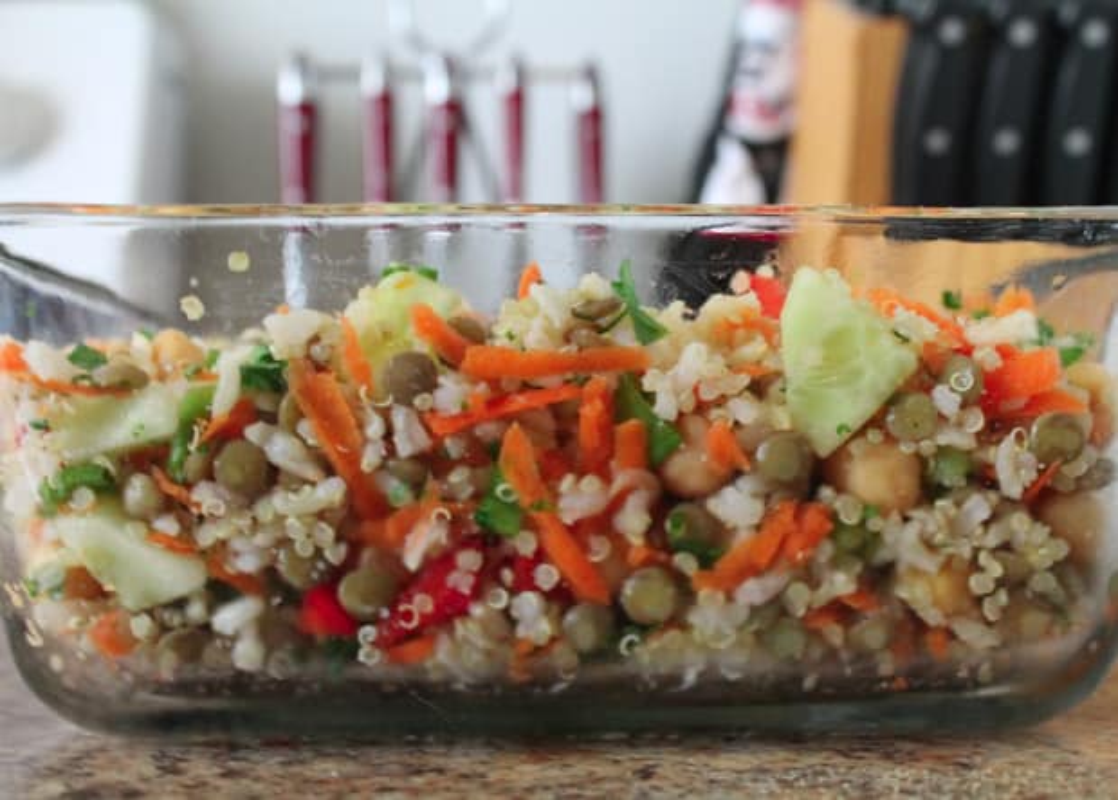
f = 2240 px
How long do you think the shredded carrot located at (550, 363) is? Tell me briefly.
Roughly 2.2cm at its longest.
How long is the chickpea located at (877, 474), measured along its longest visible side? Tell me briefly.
That's around 1.2cm.
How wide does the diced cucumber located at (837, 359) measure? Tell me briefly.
I'd estimate 1.5cm.
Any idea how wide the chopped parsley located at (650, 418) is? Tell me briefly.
It's about 0.4cm across.
